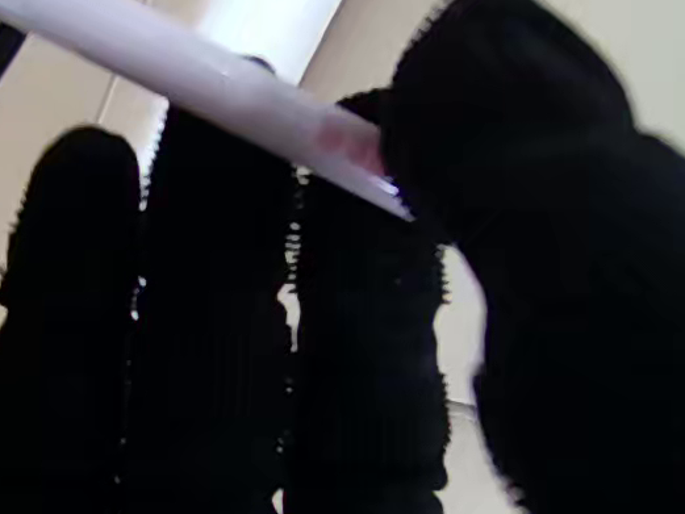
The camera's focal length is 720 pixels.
- pixel 389,61 depth (from camera): 344 mm
- depth at pixel 593,289: 65 mm
- pixel 667,44 z distance from camera: 347 mm
- measured distance pixel 364,201 to pixel 239,416: 35 mm
- pixel 34,150 depth: 329 mm
- viewer distance to pixel 239,416: 95 mm
- range to pixel 371,435: 103 mm
- pixel 364,201 distance from viewpoint: 105 mm
